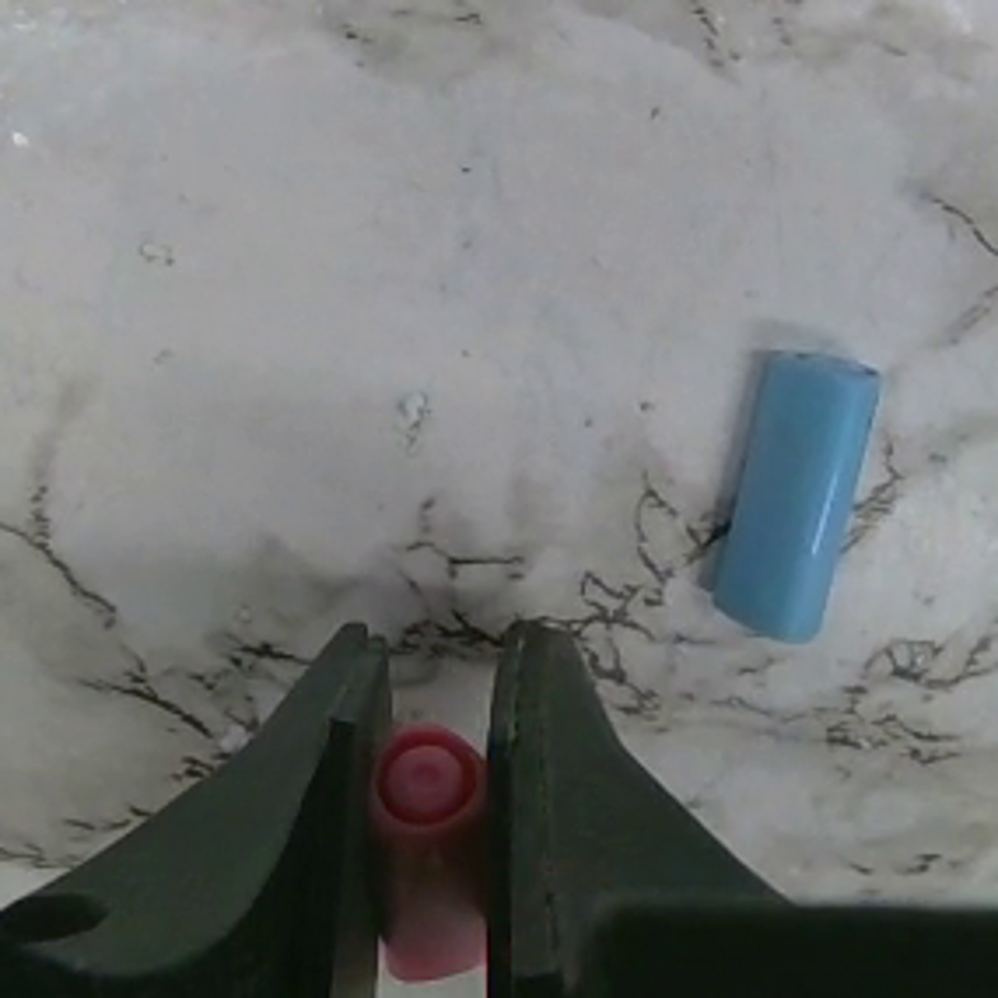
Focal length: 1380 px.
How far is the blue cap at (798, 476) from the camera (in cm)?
15.2
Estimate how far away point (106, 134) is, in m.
0.136
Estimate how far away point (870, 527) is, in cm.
16.0
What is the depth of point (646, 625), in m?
0.160
